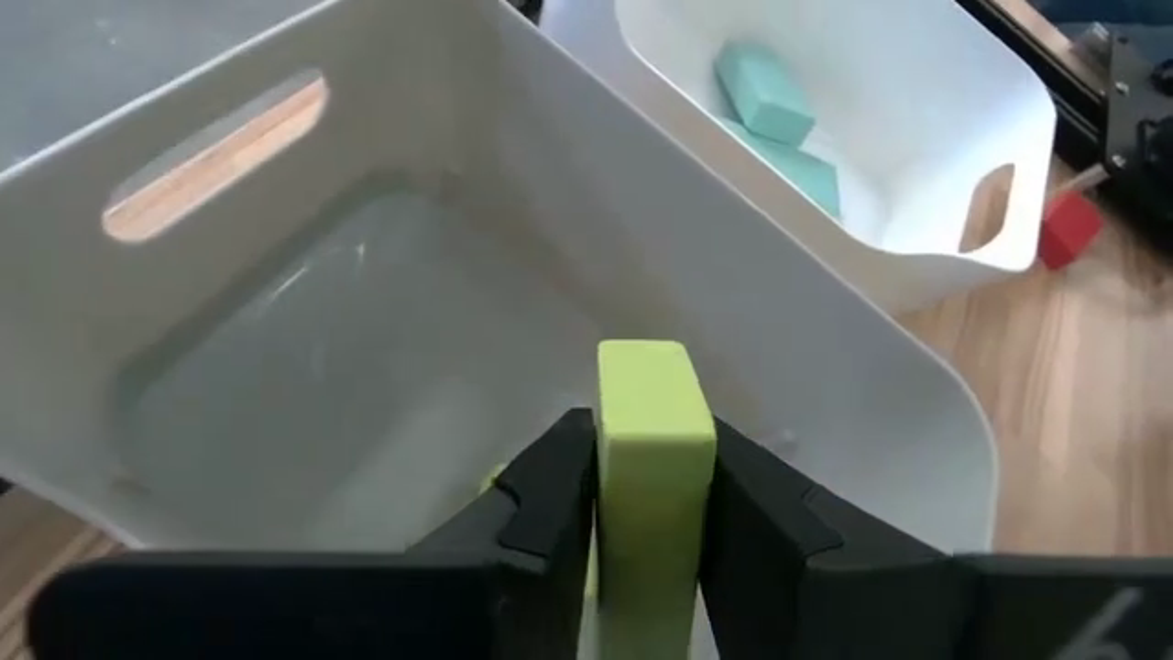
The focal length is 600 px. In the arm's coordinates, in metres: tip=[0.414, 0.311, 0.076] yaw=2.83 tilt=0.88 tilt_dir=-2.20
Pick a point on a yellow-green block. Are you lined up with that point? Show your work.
Yellow-green block: pixel (655, 461)
Where the gripper would land, going straight down: (645, 439)
Offset right in the image ~ -0.010 m
Offset up in the image ~ -0.012 m
Image right, in the arm's axes = (cos(yaw), sin(yaw)) = (cos(2.83), sin(2.83)) = (-0.952, 0.307)
Image up, in the arm's axes = (-sin(yaw), cos(yaw)) = (-0.307, -0.952)
Move = offset right * image right + offset up * image up = -0.010 * (-0.952, 0.307) + (-0.012) * (-0.307, -0.952) = (0.013, 0.008) m
New position = tip + move = (0.414, 0.311) + (0.013, 0.008) = (0.427, 0.319) m
Distance to move = sqrt(0.013**2 + 0.008**2) = 0.015 m
Lined up (within 0.02 m)? 0.015 < 0.02, so yes
